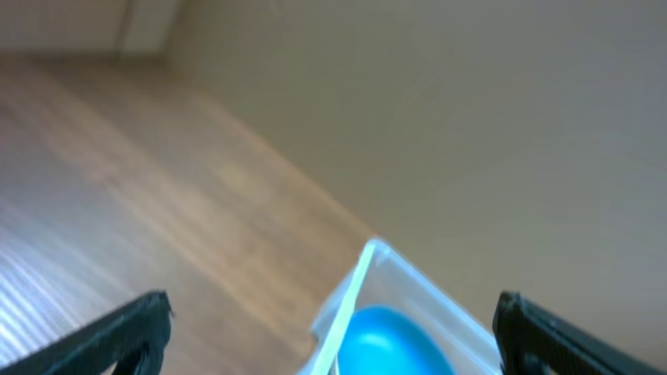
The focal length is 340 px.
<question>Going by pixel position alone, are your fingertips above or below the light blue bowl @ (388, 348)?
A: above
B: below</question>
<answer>A</answer>
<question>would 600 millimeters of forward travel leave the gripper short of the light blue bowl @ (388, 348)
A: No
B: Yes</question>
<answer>A</answer>
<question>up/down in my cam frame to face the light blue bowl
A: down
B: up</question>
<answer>A</answer>
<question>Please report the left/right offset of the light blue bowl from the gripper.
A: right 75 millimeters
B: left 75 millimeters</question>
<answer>A</answer>
